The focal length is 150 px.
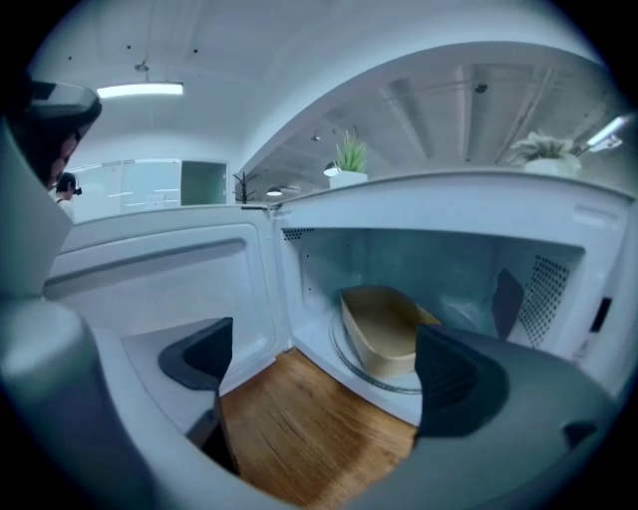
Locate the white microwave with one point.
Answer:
[449,214]

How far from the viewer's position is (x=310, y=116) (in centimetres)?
122.5

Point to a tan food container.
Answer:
[384,324]

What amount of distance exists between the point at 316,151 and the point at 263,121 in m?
2.523

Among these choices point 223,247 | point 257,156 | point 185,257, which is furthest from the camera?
point 257,156

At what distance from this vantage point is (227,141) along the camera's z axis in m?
2.338

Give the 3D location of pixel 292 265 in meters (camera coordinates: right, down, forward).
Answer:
(-0.047, 0.020, 0.241)

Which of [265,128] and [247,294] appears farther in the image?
[265,128]

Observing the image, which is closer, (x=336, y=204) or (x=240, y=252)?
(x=336, y=204)

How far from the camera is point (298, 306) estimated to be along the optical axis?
260 mm

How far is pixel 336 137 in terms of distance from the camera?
3.384m

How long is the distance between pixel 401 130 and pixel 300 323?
4751 mm

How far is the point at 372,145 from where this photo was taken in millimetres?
3860

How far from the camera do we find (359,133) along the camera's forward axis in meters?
3.333

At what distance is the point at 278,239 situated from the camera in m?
0.214

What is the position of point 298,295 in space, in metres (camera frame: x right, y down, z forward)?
(-0.041, 0.075, 0.260)

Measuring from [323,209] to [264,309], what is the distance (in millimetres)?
173

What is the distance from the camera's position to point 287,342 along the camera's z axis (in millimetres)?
253
